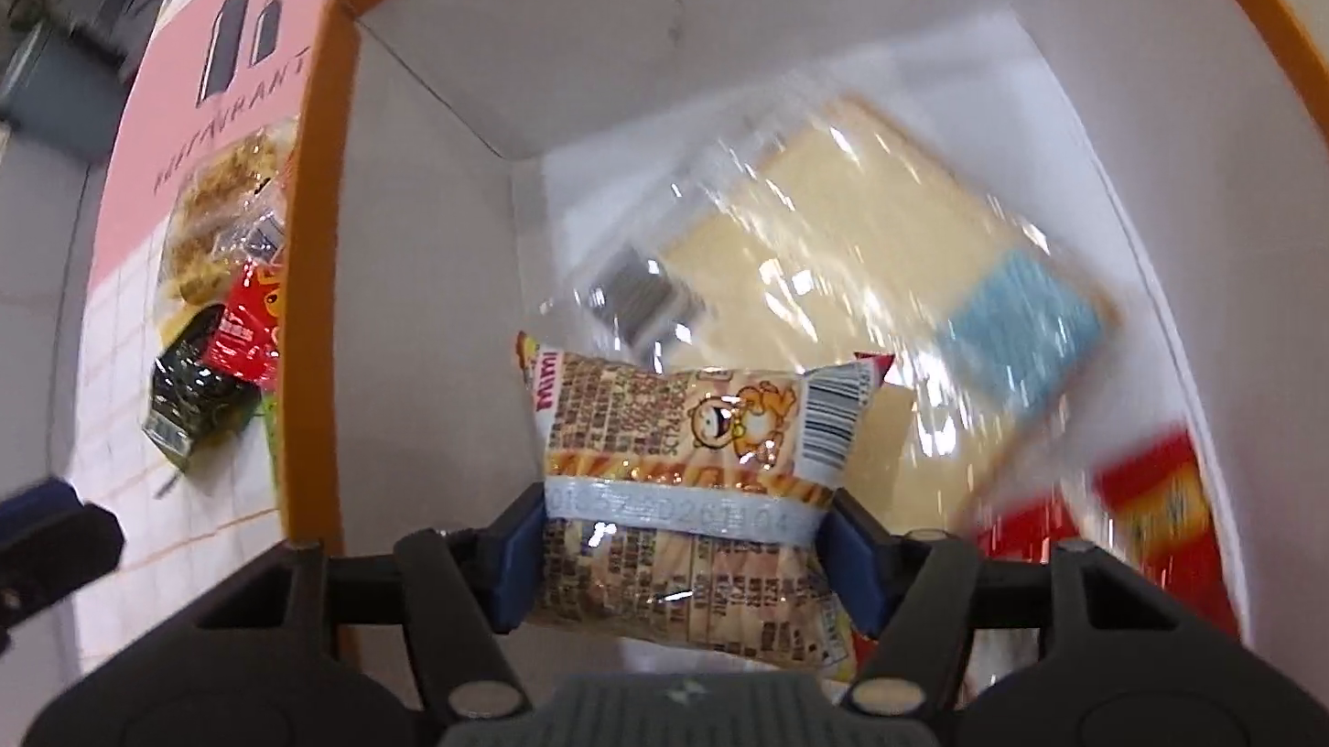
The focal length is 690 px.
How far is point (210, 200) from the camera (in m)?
0.287
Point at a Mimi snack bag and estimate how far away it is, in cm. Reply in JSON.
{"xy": [691, 487], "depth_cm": 11.8}
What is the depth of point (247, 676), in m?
0.052
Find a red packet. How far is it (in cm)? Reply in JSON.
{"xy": [243, 342], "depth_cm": 24.9}
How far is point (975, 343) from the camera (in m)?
0.164
